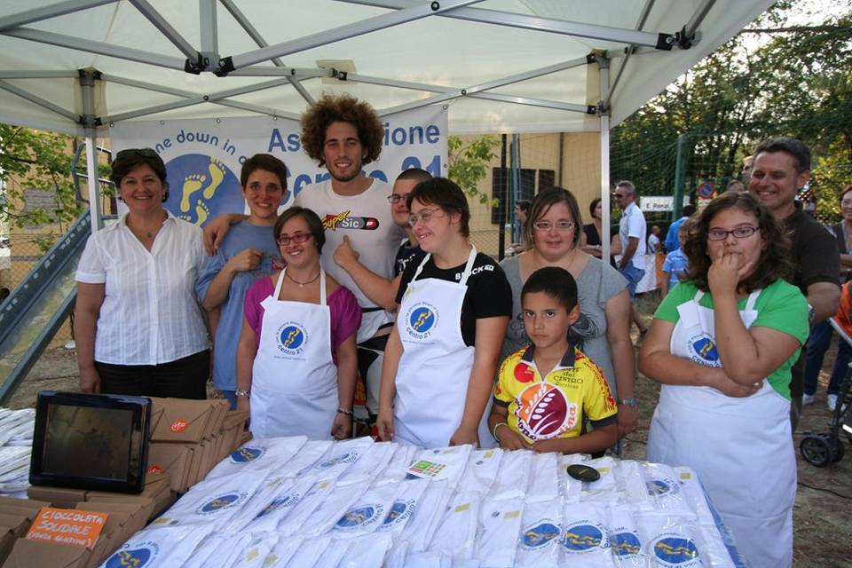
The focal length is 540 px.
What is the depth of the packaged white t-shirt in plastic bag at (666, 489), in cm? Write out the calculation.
Opposite edges: (640, 464), (692, 515)
Actual size: about 15.8 cm
Apparent size = sqrt((692 - 640)^2 + (515 - 464)^2) = 73 px
Distance from the camera = focal length * actual size / apparent size = 540 * 15.8 / 73 = 116.9 cm
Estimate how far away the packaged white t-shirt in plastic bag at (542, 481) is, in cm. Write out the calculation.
Opposite edges: (542, 453), (541, 502)
Actual size: about 11.2 cm
Apparent size = sqrt((542 - 541)^2 + (502 - 453)^2) = 49 px
Distance from the camera = focal length * actual size / apparent size = 540 * 11.2 / 49 = 123.4 cm
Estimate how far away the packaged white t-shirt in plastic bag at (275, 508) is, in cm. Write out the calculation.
Opposite edges: (308, 477), (255, 531)
Actual size: about 16.2 cm
Apparent size = sqrt((308 - 255)^2 + (531 - 477)^2) = 76 px
Distance from the camera = focal length * actual size / apparent size = 540 * 16.2 / 76 = 115.1 cm
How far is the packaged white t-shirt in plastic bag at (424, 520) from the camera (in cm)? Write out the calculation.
Opposite edges: (444, 480), (410, 550)
Actual size: about 16.0 cm
Apparent size = sqrt((444 - 410)^2 + (550 - 480)^2) = 78 px
Distance from the camera = focal length * actual size / apparent size = 540 * 16.0 / 78 = 110.8 cm
